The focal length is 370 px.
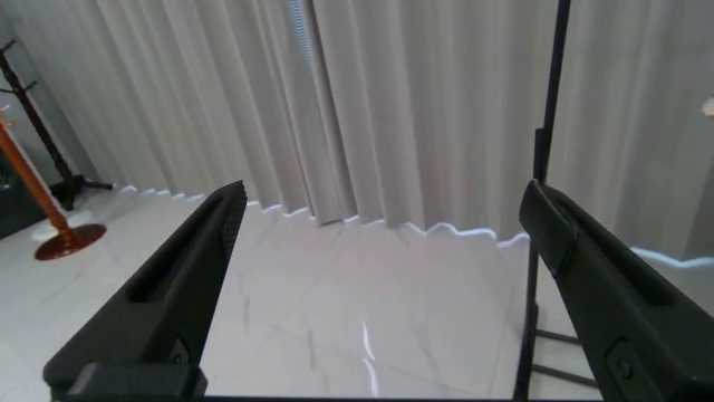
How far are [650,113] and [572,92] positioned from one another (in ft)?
0.835

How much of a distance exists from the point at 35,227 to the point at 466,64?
3234mm

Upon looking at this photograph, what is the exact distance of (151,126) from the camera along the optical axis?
2516 millimetres

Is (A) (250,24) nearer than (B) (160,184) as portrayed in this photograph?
Yes

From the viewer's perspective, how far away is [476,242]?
1718 millimetres

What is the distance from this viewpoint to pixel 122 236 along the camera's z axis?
2.375 meters

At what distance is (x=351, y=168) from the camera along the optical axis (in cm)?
185.7

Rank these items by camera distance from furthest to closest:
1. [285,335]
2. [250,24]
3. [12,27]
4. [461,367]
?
1. [12,27]
2. [250,24]
3. [285,335]
4. [461,367]

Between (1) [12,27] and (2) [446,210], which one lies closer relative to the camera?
(2) [446,210]

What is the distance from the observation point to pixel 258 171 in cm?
223.8

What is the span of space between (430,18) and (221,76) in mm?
1183

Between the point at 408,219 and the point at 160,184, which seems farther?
the point at 160,184

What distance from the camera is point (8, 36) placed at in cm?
264.8

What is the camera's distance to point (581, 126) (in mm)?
1344

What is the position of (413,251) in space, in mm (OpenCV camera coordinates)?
(277, 228, 1743)

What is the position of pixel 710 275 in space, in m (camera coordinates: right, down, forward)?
(1.303, 0.258, 1.320)

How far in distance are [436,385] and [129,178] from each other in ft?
9.903

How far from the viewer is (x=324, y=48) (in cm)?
158.1

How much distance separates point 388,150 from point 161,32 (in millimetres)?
1470

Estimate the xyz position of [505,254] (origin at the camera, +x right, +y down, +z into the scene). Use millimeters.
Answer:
(675, 222, 1621)

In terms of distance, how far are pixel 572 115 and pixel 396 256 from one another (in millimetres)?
933

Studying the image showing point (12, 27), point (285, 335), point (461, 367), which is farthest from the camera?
point (12, 27)

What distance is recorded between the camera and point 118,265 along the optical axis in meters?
2.071
